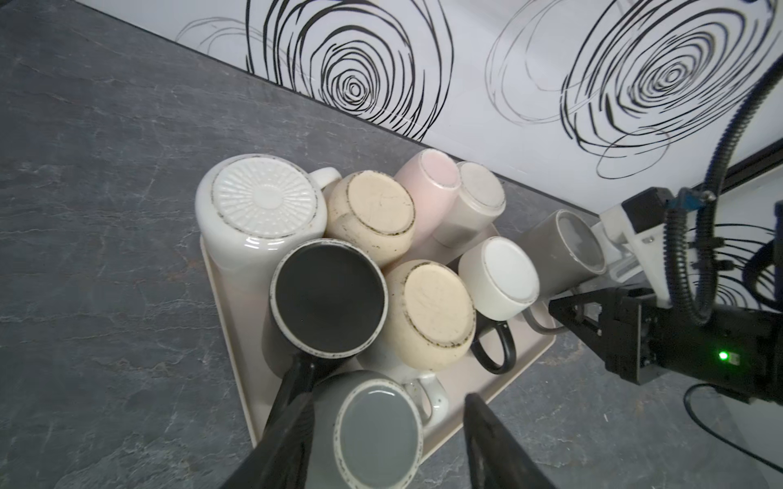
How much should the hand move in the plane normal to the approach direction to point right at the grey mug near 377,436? 0.5 cm to the left, 6.5 cm down
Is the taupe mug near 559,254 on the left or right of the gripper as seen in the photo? right
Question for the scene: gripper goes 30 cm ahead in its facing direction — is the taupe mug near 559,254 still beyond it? nope
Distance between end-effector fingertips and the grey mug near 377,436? 7.1 cm
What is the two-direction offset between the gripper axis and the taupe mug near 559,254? 18.7 cm to the right, 4.9 cm down
